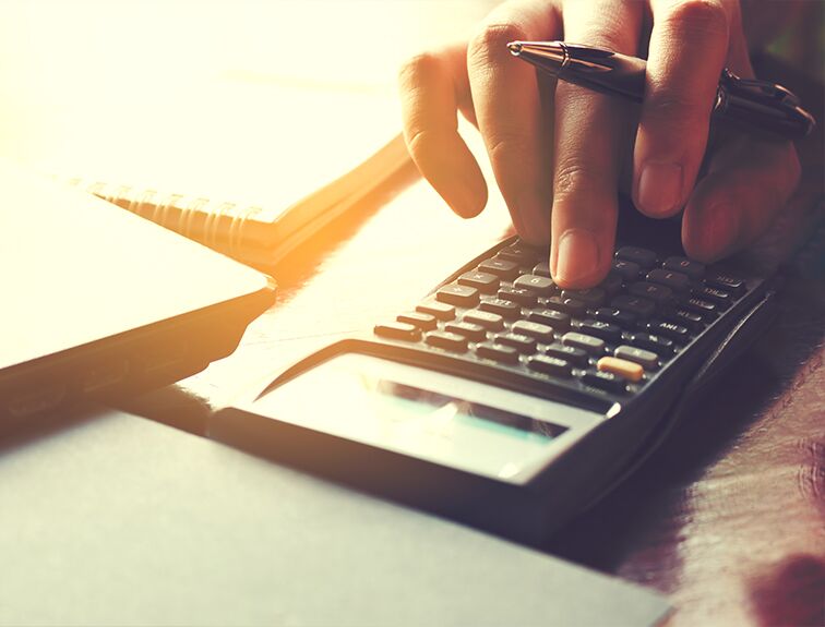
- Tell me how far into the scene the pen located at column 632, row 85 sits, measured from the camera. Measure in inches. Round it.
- Roughly 17in
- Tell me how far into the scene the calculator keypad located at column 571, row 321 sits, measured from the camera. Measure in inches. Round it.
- Roughly 16in
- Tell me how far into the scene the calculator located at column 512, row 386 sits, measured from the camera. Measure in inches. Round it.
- Roughly 14in
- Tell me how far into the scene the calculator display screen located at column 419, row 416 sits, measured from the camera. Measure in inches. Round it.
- Roughly 14in
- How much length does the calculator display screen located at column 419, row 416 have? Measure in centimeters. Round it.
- Roughly 6cm
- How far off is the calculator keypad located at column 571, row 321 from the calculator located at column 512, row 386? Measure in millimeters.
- Roughly 35mm
